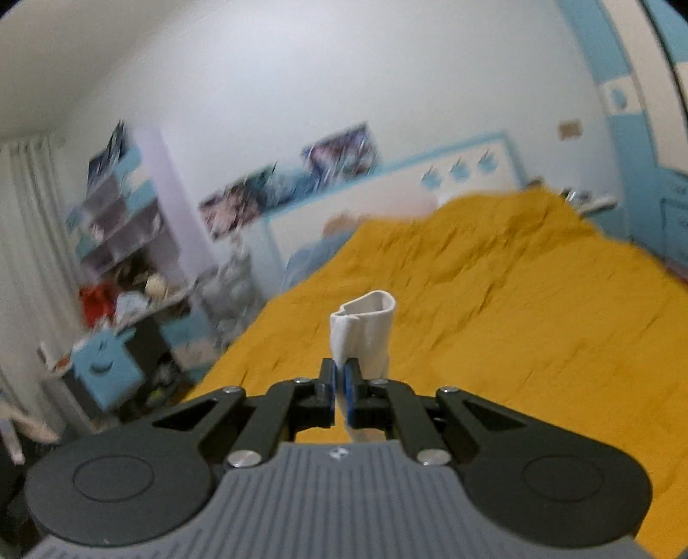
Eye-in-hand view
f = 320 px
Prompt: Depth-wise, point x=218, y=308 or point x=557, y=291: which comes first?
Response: point x=557, y=291

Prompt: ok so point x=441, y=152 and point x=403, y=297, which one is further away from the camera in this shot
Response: point x=441, y=152

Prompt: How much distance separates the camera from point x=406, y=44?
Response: 5 ft

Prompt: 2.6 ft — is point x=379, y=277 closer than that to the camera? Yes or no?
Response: no

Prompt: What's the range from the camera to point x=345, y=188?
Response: 6 ft

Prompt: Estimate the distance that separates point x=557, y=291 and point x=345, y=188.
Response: 5 ft

